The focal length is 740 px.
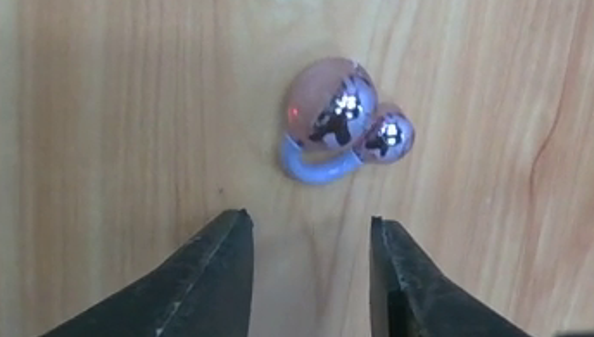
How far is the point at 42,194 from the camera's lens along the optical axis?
132 mm

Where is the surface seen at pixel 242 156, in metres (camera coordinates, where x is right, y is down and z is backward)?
(-0.011, -0.003, -0.148)

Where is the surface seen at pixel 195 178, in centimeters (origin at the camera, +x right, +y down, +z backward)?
(-1.9, 0.2, -14.5)

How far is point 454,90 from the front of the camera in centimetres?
16.9

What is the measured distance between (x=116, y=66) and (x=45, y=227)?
0.031 meters

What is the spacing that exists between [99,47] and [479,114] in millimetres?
91

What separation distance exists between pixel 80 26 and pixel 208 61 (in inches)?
0.94

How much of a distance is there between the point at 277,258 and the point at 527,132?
0.240 feet

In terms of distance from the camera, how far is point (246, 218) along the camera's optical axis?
151mm

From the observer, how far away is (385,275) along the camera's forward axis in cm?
11.5

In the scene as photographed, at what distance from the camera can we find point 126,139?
0.445 ft

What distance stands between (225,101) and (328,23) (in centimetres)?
2.6

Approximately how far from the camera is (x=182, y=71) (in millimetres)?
136

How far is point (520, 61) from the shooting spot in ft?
0.579

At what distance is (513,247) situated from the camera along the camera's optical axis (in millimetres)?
198

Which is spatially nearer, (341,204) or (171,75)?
(171,75)

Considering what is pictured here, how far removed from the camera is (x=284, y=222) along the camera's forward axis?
0.159 m

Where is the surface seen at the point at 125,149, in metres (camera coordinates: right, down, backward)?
(-0.031, -0.004, -0.136)
